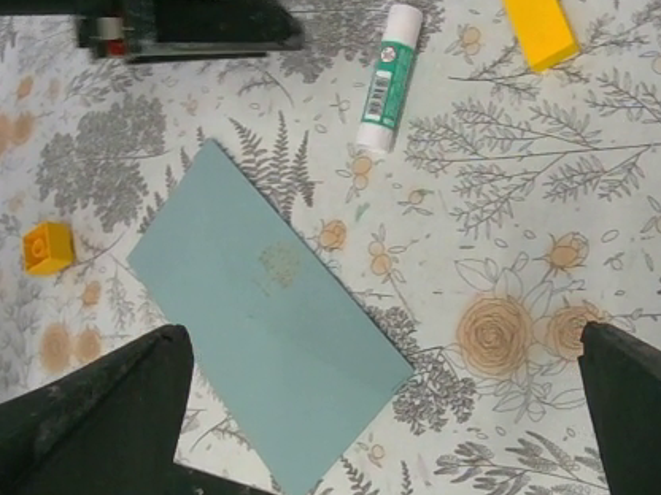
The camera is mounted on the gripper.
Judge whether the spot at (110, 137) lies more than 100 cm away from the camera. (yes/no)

no

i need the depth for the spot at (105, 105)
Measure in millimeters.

Estimated at 555 mm.

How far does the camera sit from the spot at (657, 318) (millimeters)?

It's 297 mm away.

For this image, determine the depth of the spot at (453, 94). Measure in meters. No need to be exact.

It's about 0.38 m away.

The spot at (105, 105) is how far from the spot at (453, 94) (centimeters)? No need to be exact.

They're about 30 cm apart.

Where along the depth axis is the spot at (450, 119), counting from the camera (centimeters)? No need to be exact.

The depth is 37 cm.

